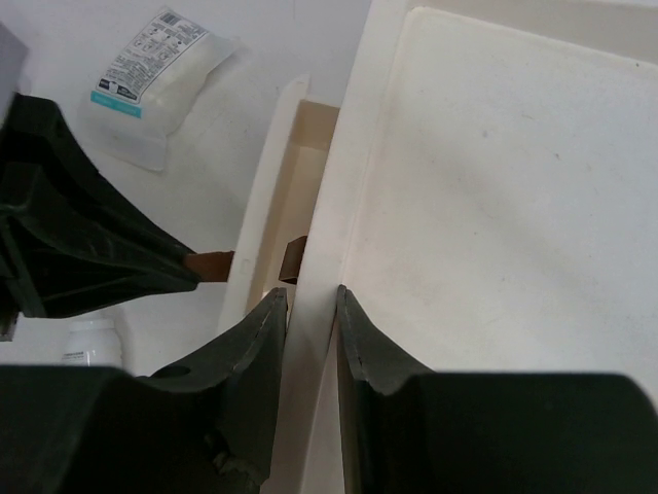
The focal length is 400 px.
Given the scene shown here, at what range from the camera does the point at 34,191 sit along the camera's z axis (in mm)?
143

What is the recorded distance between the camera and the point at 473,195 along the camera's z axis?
16.1 cm

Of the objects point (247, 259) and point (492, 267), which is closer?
point (492, 267)

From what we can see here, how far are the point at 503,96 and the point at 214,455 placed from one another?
0.17 meters

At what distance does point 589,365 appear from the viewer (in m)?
0.15

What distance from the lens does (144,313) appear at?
37.4 centimetres

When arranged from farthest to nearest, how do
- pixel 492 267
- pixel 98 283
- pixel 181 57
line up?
pixel 181 57
pixel 98 283
pixel 492 267

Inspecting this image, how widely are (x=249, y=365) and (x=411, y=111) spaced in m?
0.13

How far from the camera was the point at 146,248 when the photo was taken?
211 millimetres

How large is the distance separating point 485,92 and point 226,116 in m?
0.31

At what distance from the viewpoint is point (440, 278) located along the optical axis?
0.15 m

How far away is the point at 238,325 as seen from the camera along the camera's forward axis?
104mm

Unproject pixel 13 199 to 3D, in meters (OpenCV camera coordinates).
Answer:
(-0.109, -0.019, 0.138)

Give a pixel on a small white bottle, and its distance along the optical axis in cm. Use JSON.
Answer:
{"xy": [93, 340], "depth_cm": 33.0}

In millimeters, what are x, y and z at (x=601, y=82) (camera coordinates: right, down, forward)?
(121, -75, 176)

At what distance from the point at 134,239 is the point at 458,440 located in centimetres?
20.7

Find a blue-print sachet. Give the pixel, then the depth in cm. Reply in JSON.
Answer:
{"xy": [155, 77], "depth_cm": 37.1}

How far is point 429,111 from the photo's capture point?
0.548 ft

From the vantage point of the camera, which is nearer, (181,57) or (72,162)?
(72,162)
